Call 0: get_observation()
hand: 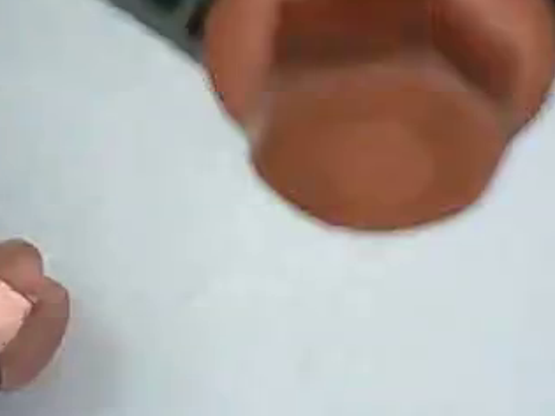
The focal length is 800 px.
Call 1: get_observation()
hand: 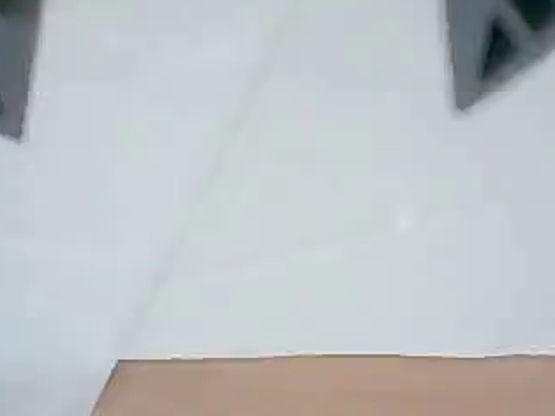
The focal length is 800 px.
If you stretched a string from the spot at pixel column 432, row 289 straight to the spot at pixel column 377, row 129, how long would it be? approx 6.0 cm
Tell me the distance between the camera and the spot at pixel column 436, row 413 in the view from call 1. 26.7 cm from the camera.
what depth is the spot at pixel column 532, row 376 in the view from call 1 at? It's roughly 27.1 cm from the lens.
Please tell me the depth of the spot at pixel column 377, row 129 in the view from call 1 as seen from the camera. Maybe 23.7 cm.
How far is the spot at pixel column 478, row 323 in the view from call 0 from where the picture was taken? Somewhere near 24.0 cm.
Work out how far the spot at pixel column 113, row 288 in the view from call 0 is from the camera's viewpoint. The depth is 22.1 cm.
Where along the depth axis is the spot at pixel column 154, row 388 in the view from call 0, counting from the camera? It's 23.0 cm away.
